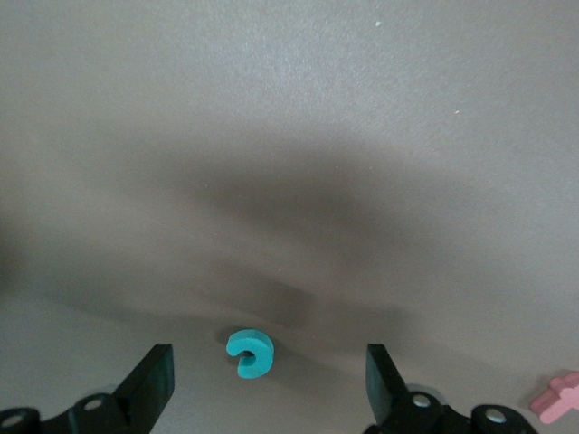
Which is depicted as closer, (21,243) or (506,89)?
(506,89)

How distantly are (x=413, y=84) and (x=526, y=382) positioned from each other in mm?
165

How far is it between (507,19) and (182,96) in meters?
0.135

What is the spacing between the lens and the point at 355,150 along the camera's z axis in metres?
0.154

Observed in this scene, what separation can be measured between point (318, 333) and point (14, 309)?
15.9 cm

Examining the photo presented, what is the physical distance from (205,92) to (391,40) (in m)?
0.079

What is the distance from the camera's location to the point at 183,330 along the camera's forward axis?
0.596 feet

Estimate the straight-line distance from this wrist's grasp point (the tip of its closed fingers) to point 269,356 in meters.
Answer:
0.013

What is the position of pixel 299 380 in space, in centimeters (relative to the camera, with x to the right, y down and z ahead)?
(0.4, 8.6, 18.8)

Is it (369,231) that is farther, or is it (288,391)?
(288,391)

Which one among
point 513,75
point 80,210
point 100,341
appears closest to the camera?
point 513,75

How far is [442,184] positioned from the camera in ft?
0.513

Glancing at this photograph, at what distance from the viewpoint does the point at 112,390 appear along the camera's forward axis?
0.636 ft

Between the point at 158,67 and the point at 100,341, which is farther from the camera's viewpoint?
the point at 100,341

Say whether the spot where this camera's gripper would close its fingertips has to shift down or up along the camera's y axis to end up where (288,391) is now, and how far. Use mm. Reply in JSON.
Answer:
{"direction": "down", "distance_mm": 31}

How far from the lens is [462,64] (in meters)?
0.142

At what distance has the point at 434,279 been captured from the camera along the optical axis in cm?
16.9

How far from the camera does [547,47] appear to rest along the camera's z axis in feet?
0.457

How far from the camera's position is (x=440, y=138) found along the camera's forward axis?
15.1cm

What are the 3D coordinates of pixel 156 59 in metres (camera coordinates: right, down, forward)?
(-0.057, -0.068, 0.146)

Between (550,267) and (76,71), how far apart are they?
0.762ft

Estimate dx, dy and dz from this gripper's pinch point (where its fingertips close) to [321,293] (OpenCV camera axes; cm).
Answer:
(2.5, -2.6, 0.9)

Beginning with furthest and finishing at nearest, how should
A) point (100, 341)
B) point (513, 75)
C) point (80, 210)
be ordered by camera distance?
point (100, 341) → point (80, 210) → point (513, 75)

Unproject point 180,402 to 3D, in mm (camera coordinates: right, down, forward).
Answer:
(-63, 102, 195)

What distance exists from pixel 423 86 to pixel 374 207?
55mm

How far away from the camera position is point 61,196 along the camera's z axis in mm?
164

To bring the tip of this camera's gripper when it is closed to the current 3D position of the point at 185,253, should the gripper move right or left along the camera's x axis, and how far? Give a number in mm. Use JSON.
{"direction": "left", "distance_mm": 41}
